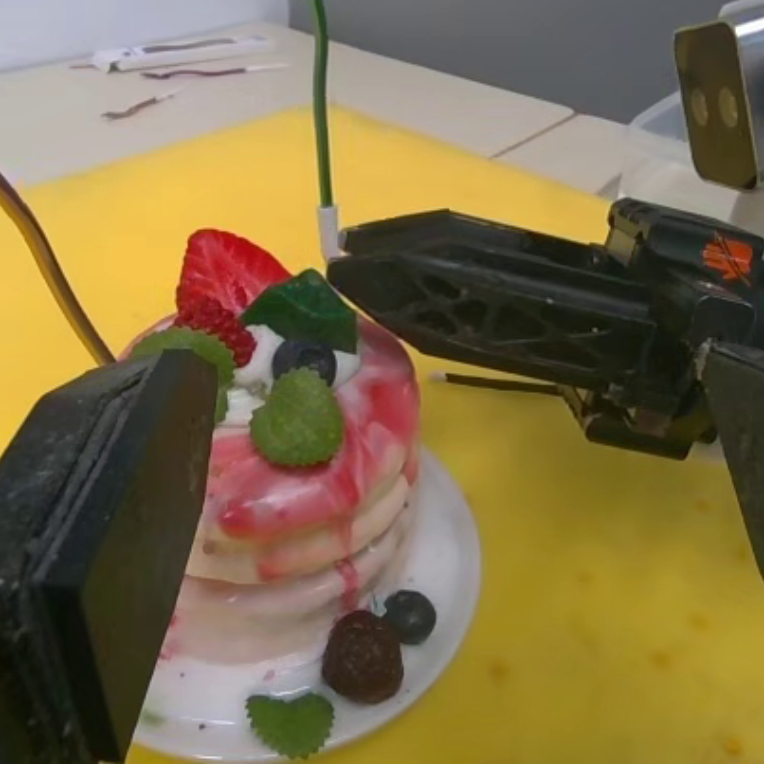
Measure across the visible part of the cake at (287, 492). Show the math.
Physical span: about 9.5 cm
Edge pixels: (260, 249), (305, 648)
Span in pixels = sqrt((305 - 260)^2 + (648 - 249)^2) = 402 px
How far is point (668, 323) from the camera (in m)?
0.165
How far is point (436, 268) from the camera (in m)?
0.174
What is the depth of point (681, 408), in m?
0.177
